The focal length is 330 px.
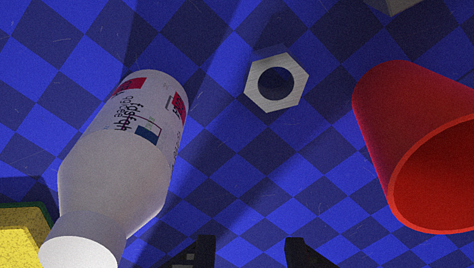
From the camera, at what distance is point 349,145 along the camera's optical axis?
26.8 cm

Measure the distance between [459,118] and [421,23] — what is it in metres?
0.103

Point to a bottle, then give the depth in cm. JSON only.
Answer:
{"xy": [117, 174], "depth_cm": 14.5}

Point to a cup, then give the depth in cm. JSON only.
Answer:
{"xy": [404, 123], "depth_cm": 16.5}

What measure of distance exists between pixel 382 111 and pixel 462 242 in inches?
9.36

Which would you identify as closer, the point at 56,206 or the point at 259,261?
the point at 56,206

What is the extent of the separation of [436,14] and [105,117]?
216 mm

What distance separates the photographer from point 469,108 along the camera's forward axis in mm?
146

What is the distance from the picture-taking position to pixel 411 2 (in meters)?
0.168

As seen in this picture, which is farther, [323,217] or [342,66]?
[323,217]

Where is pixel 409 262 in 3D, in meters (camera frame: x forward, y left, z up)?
(0.348, -0.183, -0.136)

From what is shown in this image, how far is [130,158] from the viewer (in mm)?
150

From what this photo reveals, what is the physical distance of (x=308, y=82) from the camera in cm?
23.9

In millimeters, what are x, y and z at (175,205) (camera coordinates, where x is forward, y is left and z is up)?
(302, 57, -66)

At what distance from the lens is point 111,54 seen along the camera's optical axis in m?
0.227

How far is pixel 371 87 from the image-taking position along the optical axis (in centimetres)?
21.5

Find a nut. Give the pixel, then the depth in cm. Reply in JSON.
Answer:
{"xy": [281, 93], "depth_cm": 23.1}

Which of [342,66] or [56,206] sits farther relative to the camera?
[56,206]

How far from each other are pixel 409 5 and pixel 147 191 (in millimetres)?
161

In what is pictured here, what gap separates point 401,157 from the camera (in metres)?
0.154
